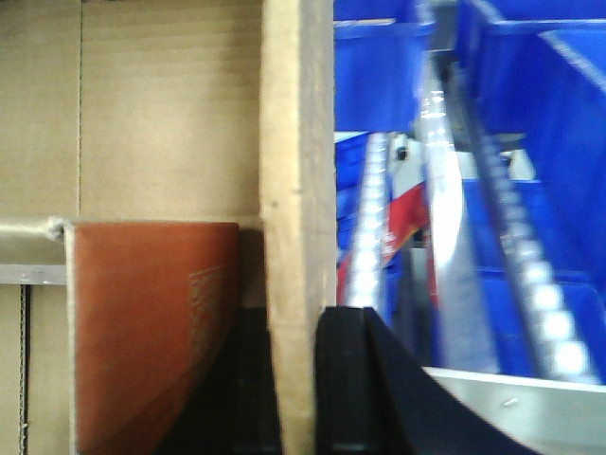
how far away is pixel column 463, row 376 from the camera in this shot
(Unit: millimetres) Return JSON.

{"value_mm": 329}

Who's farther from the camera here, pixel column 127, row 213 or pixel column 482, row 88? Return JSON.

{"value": "pixel column 482, row 88"}

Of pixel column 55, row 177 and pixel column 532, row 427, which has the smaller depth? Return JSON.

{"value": "pixel column 55, row 177"}

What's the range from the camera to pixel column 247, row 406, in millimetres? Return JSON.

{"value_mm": 78}

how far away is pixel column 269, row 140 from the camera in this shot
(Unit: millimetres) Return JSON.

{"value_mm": 80}

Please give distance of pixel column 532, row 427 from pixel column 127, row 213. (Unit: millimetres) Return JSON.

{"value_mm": 312}

